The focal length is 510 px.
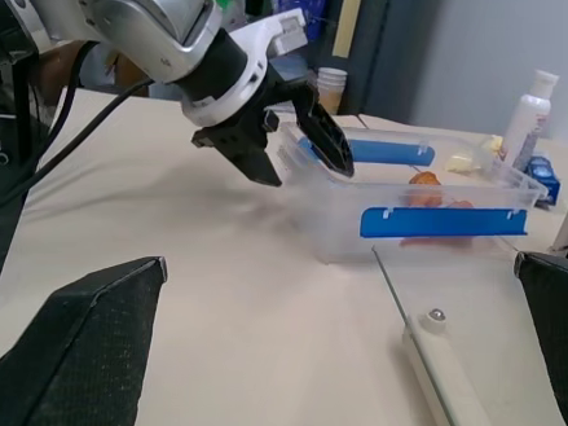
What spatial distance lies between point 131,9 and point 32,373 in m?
0.26

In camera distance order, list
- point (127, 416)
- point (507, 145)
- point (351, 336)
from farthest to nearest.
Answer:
1. point (507, 145)
2. point (351, 336)
3. point (127, 416)

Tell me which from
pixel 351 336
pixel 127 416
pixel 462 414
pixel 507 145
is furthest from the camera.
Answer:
pixel 507 145

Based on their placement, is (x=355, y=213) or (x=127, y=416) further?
(x=355, y=213)

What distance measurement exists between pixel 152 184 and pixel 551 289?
38.7 centimetres

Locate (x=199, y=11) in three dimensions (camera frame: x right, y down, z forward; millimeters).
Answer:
(-50, -120, 312)

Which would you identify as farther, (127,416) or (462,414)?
(462,414)

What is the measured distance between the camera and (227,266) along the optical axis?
1.134 feet

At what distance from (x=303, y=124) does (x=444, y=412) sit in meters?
0.21

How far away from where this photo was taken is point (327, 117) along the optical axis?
0.37 meters

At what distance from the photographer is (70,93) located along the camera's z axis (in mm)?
471

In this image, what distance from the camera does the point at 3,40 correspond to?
292mm

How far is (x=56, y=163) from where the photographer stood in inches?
16.80

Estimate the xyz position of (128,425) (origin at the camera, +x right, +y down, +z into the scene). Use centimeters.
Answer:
(-2.5, 3.4, 8.2)

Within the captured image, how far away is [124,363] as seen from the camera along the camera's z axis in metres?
0.08

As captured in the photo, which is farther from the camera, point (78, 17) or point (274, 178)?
point (274, 178)

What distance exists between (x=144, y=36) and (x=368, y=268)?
0.685ft

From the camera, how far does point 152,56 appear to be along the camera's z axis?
0.31 m

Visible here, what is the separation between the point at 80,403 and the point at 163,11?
25.7cm

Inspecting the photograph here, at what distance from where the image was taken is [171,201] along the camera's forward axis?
416 millimetres

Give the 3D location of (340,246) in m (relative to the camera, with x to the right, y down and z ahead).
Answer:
(0.040, 0.024, 0.359)

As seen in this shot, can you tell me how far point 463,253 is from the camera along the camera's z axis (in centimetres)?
41.0

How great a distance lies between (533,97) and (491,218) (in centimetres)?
26.3
